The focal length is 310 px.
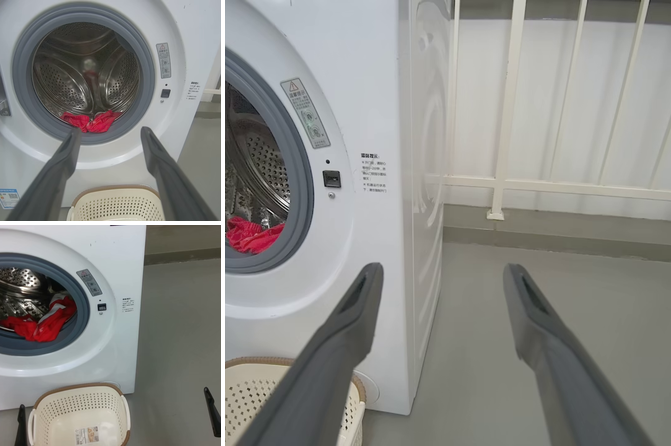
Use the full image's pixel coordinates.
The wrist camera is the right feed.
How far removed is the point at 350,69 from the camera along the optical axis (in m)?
0.33

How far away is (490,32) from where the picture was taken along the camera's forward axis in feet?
3.97

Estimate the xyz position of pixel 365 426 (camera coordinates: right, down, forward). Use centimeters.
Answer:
(-15.6, 38.5, 53.8)

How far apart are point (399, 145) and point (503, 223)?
1.01 meters

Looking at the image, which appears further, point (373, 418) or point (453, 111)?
point (453, 111)

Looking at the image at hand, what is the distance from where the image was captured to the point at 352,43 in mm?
318

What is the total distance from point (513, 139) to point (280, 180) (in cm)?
93.7

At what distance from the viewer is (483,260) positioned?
115.6 cm

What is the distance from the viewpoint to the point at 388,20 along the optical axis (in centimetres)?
30.8

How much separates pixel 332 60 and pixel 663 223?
1.51 meters

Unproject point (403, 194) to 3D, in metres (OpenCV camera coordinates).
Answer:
(-0.057, -0.036, 0.384)

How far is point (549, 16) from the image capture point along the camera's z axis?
1.19 m

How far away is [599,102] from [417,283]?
1.14 metres

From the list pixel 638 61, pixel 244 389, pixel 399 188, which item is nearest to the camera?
pixel 399 188

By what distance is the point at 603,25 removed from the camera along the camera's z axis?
117.1 centimetres

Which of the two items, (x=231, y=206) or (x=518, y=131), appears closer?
(x=231, y=206)

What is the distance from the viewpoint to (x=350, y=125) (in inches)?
13.72
